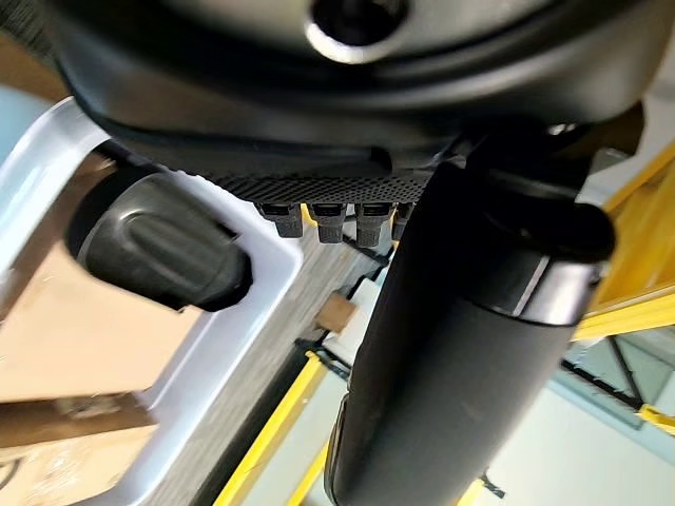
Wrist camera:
Now determine: the point at (17, 229) or the point at (115, 370), which is farther from the camera?
a) the point at (17, 229)
b) the point at (115, 370)
b)
Now determine: the point at (375, 36) or the point at (181, 218), which is farther from the camera?
a) the point at (375, 36)
b) the point at (181, 218)
b)
Now determine: the point at (199, 215) or the point at (120, 42), which is farther from the camera?
a) the point at (120, 42)
b) the point at (199, 215)
b)
What's the spatial distance between the point at (199, 215) and the point at (17, 229)?
a) 38.3 cm
b) 76.7 cm
c) 19.2 cm
c)
